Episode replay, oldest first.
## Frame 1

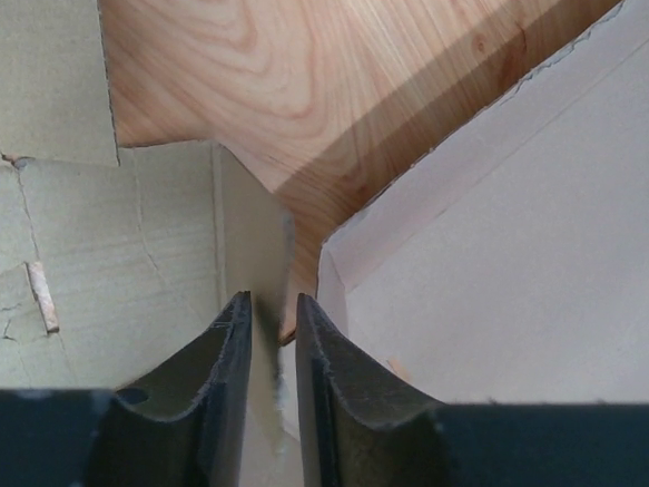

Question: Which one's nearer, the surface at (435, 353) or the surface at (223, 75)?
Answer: That would be the surface at (223, 75).

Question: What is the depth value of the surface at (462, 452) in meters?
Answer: 0.032 m or so.

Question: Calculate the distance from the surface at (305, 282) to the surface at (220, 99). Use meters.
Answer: That's roughly 0.088 m.

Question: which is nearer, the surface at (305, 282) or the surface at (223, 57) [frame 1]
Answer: The surface at (223, 57) sits closer.

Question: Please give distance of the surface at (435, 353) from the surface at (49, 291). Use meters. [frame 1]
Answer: Around 0.202 m.

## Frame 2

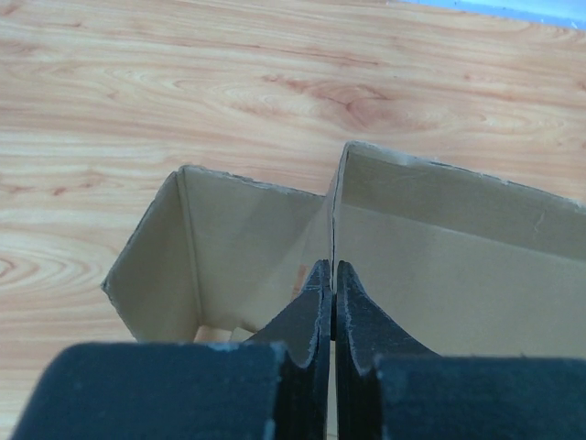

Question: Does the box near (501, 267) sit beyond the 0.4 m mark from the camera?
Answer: no

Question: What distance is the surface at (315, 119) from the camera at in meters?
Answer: Around 0.386 m.

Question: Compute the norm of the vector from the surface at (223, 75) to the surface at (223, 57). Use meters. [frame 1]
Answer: It comes to 0.006 m.

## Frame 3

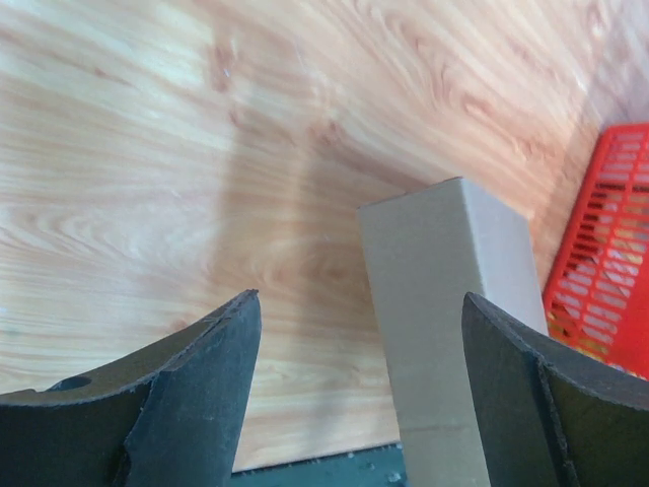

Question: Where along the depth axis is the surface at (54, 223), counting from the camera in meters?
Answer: That's 0.240 m.

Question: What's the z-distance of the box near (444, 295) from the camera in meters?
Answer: Close to 0.223 m.

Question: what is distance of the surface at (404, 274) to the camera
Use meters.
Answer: I'd say 0.233 m.

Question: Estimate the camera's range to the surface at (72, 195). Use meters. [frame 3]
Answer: Its depth is about 0.242 m.

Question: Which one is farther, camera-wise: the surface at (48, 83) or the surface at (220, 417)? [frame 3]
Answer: That would be the surface at (48, 83).

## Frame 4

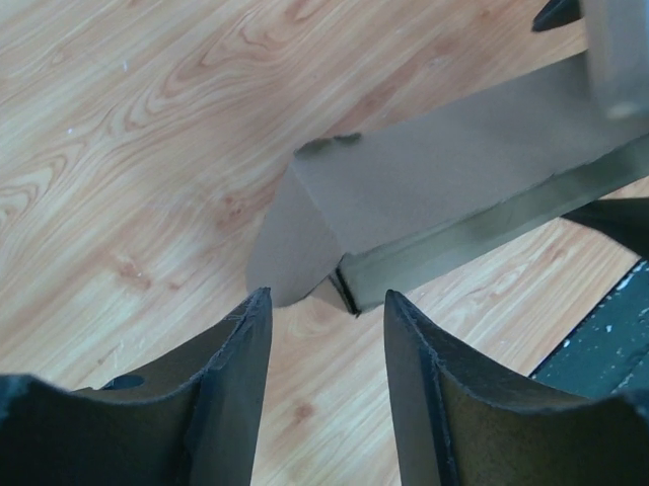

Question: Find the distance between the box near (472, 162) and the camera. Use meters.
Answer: Around 0.174 m.

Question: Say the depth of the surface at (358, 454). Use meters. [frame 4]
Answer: Depth: 0.350 m.

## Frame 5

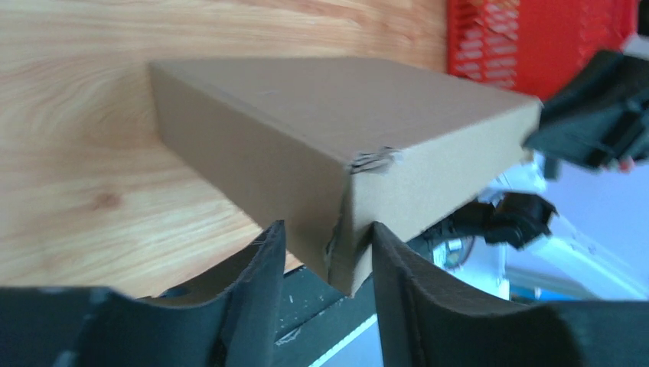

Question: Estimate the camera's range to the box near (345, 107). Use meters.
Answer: The depth is 0.187 m.

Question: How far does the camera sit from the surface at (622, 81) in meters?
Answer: 0.284 m from the camera.

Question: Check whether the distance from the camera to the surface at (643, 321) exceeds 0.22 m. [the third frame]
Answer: yes

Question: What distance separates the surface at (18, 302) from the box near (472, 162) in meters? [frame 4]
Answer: Estimated: 0.326 m.

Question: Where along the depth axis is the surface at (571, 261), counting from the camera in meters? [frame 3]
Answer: Its depth is about 0.582 m.

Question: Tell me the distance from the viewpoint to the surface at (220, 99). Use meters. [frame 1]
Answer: I'd estimate 0.157 m.

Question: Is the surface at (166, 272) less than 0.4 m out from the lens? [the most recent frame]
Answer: yes

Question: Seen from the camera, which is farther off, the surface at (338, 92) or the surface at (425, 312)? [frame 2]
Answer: The surface at (338, 92), by depth.

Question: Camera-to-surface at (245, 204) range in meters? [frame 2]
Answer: 0.182 m, roughly.

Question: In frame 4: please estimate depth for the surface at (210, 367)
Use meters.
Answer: 0.082 m, roughly.

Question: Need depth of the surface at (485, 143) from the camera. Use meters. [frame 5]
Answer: It's 0.218 m away.

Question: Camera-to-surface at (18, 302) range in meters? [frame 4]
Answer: About 0.319 m from the camera.

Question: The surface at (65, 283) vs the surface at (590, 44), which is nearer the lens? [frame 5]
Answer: Closer: the surface at (65, 283)

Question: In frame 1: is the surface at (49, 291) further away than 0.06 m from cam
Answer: yes

